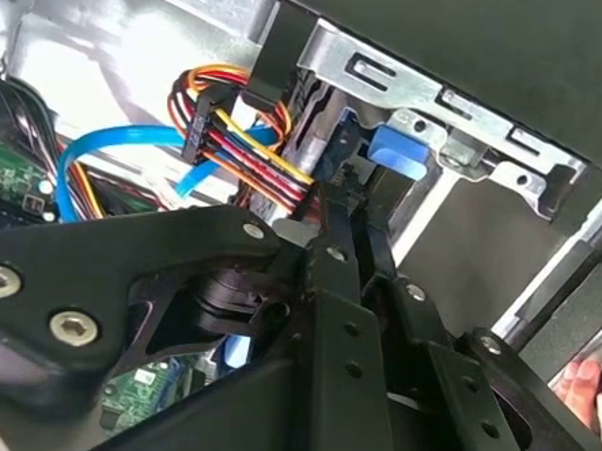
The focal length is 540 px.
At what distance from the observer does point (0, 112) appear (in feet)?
0.624

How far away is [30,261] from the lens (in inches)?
3.01

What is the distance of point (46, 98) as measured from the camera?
0.302 meters

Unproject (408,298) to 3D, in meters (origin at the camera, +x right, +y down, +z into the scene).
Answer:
(0.024, 0.017, 0.122)

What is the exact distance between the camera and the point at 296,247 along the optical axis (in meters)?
0.122

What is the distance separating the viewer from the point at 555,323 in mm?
164

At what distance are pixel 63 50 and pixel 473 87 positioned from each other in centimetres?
24.0

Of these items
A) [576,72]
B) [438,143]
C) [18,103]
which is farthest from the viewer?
[18,103]

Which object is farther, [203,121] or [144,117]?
[144,117]

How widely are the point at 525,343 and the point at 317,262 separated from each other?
0.303 ft

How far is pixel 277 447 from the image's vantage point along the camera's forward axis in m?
0.070

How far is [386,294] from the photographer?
0.125m

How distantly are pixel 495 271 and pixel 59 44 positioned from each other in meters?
0.247

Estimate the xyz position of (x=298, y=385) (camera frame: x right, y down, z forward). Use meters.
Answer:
(0.000, 0.024, 0.079)

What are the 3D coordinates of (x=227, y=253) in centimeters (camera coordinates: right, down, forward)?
(-1.4, 0.5, 10.3)

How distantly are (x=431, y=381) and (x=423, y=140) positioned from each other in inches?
3.07

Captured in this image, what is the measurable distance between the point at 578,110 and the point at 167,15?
0.219 m

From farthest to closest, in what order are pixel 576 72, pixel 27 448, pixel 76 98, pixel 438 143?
pixel 76 98 > pixel 438 143 > pixel 576 72 > pixel 27 448

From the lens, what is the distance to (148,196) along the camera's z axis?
0.930ft

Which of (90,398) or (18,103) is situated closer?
(90,398)

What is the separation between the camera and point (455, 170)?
0.159 meters

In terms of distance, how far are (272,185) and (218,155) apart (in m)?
0.020

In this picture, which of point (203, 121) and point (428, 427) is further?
point (203, 121)
